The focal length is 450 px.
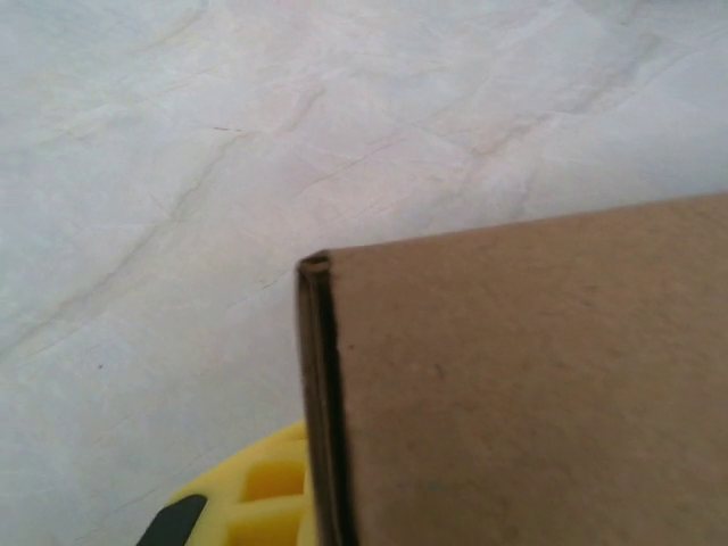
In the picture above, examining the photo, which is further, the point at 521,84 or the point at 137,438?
the point at 521,84

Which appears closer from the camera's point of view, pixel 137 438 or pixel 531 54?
pixel 137 438

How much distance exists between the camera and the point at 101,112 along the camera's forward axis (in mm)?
290

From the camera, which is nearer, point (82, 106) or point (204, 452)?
point (204, 452)

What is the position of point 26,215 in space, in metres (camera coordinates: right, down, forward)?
(-0.191, -0.034, 0.255)

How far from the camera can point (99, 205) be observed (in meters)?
0.255

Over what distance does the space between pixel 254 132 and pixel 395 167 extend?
0.090 meters

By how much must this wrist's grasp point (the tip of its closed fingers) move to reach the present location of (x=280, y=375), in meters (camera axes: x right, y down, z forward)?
(-0.036, 0.011, 0.109)

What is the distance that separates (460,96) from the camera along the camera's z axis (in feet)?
0.891

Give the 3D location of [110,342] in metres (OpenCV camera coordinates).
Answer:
(-0.120, 0.033, 0.215)

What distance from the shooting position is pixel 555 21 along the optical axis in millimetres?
296

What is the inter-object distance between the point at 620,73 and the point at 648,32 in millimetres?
45

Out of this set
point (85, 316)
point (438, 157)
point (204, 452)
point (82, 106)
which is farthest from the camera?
point (82, 106)

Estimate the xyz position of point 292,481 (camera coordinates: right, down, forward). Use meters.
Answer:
(-0.010, 0.033, 0.071)

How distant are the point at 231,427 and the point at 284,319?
0.053 metres

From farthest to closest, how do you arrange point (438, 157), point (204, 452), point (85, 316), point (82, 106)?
point (82, 106) > point (438, 157) > point (85, 316) > point (204, 452)

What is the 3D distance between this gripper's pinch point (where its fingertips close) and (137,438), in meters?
0.145

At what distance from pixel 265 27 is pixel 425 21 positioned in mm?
113

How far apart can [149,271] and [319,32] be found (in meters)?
0.202

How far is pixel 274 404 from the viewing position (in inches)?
7.71

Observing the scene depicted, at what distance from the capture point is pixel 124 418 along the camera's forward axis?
19.8 cm

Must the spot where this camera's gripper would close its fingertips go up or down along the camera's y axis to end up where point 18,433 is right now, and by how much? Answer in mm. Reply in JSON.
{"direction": "down", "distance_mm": 36}

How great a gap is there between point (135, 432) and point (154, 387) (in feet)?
0.067

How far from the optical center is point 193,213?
0.809ft

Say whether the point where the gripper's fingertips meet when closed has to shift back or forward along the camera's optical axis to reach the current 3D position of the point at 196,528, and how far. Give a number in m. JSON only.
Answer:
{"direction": "back", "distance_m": 0.038}

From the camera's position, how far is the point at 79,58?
0.317 metres

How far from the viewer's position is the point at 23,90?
0.306 m
